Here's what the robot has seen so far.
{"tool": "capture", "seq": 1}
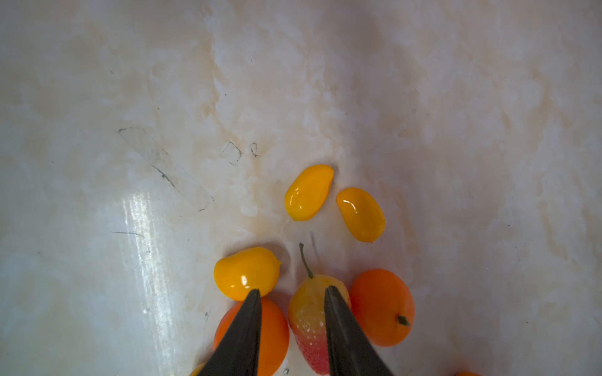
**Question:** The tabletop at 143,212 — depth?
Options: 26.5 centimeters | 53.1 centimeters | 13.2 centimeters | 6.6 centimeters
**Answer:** 13.2 centimeters

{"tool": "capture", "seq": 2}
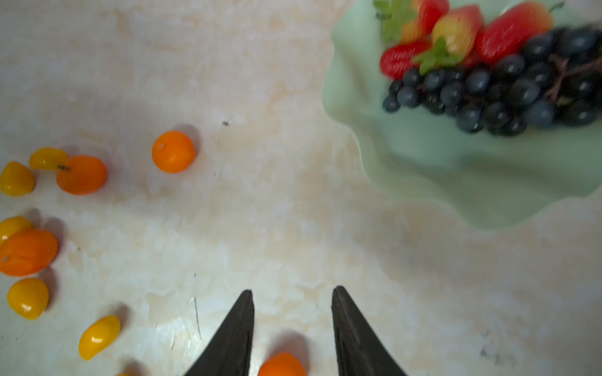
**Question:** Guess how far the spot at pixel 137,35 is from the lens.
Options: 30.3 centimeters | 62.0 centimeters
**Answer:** 30.3 centimeters

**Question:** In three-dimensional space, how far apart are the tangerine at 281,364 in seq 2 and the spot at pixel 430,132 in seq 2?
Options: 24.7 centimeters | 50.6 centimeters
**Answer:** 24.7 centimeters

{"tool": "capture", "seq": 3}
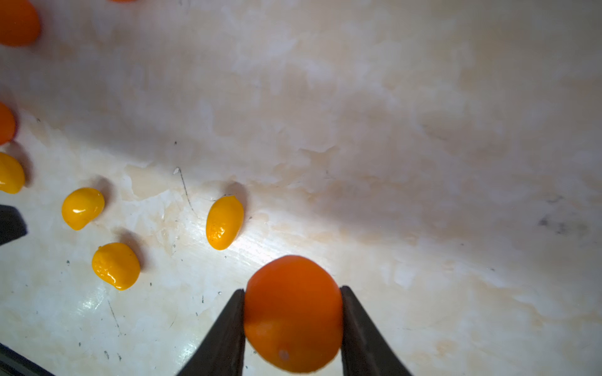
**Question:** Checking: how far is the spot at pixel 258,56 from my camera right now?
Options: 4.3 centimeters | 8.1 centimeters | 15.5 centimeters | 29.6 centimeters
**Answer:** 15.5 centimeters

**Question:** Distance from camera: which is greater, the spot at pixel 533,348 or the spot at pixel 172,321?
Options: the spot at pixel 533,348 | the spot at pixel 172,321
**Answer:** the spot at pixel 172,321

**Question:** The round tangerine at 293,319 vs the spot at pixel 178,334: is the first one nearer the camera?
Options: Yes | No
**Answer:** Yes

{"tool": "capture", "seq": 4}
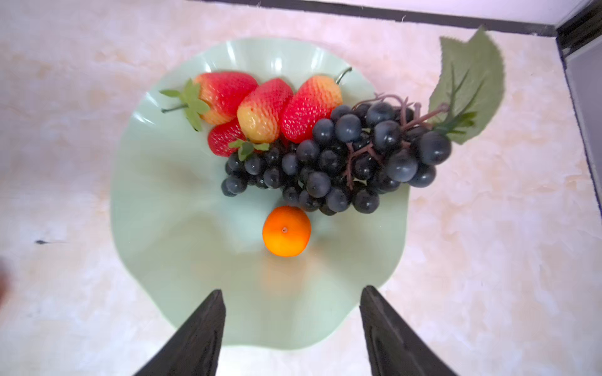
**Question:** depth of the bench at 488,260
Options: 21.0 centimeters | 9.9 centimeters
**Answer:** 21.0 centimeters

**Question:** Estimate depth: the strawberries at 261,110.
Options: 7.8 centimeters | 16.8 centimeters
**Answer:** 16.8 centimeters

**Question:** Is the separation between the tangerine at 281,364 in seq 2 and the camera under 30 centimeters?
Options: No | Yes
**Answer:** Yes

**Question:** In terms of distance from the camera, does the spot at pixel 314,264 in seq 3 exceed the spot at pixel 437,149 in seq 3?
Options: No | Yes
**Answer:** No

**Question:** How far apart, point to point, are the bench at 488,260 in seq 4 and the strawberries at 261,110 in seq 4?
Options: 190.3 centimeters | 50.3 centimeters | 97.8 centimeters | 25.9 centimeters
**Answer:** 25.9 centimeters

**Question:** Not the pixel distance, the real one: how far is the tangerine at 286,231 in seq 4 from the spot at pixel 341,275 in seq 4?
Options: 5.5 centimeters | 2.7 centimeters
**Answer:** 5.5 centimeters

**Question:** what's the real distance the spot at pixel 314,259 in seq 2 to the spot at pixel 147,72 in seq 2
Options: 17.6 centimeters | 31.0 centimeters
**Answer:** 31.0 centimeters

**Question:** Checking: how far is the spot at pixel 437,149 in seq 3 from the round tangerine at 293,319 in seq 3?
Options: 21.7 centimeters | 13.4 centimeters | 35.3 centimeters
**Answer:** 13.4 centimeters

